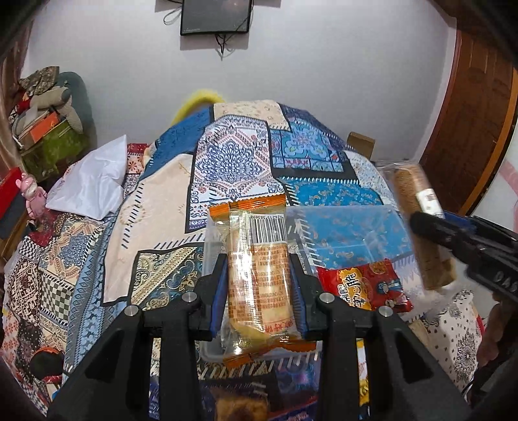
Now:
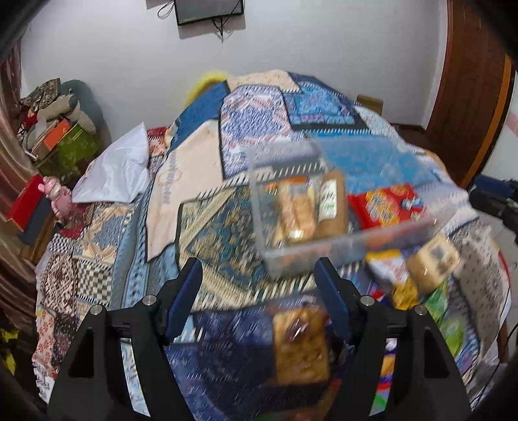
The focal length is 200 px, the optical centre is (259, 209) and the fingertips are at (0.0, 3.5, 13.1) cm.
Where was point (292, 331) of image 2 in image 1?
[234, 418]
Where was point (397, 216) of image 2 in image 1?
[370, 302]
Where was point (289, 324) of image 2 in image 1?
[232, 412]
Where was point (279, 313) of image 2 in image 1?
[223, 399]
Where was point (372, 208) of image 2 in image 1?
[344, 290]
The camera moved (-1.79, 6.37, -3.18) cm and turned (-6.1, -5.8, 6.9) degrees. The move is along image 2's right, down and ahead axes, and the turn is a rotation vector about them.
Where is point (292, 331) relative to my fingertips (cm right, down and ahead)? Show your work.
In image 1: (234, 418)
Lens distortion: too large to triangulate
Estimated depth ≈ 14.7 cm
Right of the camera ≈ 2.8 cm
Down from the camera ≈ 10.5 cm
From the fingertips = (right, down, depth) - fingertips = (2.8, 10.5, 14.7) - (0.0, 3.5, 13.1) = (2.8, 7.0, 1.6) cm
Between the fingers? no
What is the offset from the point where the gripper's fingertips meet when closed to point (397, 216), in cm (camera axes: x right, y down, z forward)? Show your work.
In image 1: (370, 302)
Lens distortion: too large to triangulate
Estimated depth ≈ 21.3 cm
Right of the camera ≈ 17.9 cm
Down from the camera ≈ 1.0 cm
From the fingertips = (right, down, depth) - fingertips = (17.9, 1.0, 21.3) - (0.0, 3.5, 13.1) = (17.9, -2.5, 8.2) cm
Between the fingers? no
